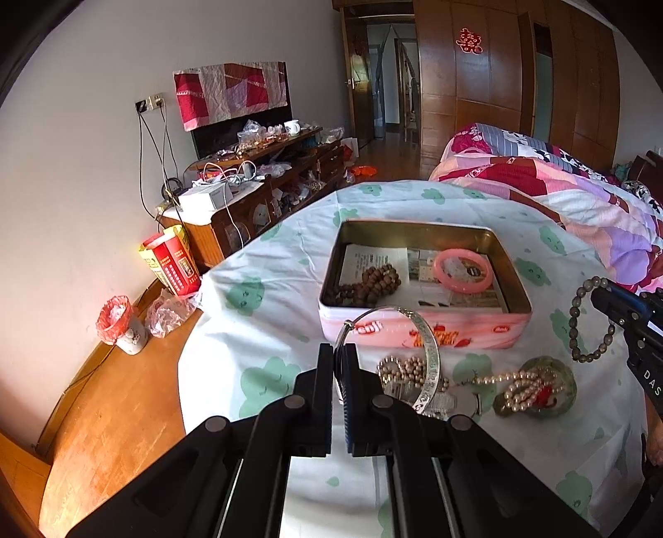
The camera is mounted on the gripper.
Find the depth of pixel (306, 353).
0.217 m
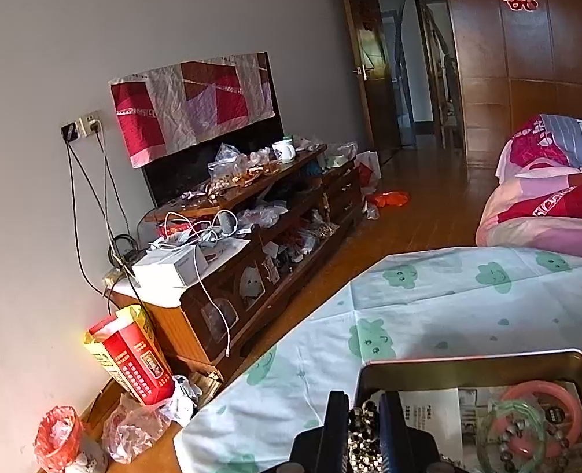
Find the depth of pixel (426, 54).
4.098 m
